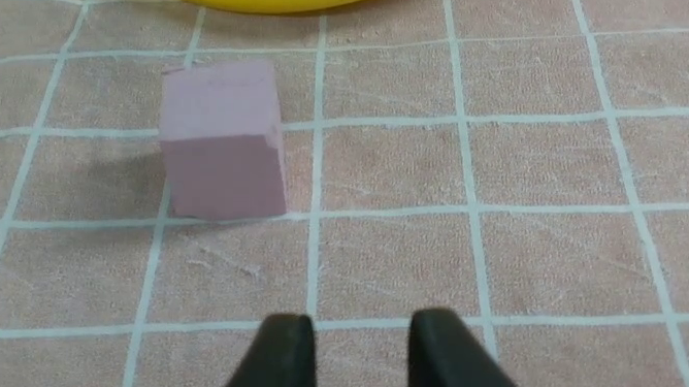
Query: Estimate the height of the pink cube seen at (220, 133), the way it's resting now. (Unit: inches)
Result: 1.4
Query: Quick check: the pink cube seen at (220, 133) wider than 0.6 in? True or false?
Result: true
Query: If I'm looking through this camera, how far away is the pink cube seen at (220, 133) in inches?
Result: 10.5
